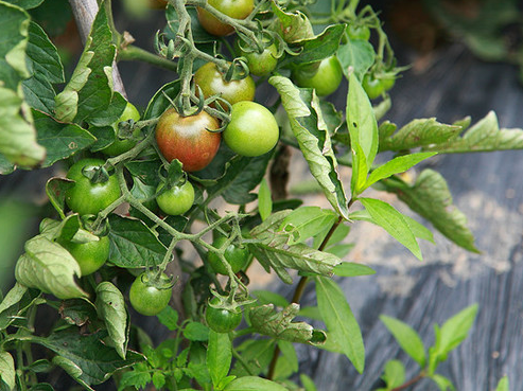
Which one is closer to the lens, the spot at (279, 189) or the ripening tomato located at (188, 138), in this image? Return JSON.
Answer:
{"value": "ripening tomato located at (188, 138)"}
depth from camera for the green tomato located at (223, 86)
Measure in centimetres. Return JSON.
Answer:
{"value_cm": 43.3}
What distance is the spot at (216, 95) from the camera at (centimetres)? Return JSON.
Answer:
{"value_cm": 42.1}
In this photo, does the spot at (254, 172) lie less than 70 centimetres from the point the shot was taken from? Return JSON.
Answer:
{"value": true}
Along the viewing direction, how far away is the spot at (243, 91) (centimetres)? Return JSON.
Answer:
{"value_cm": 43.7}
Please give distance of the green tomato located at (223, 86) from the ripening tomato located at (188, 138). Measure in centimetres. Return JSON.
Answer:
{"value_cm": 3.7}
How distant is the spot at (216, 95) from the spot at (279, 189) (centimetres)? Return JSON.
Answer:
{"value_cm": 15.6}
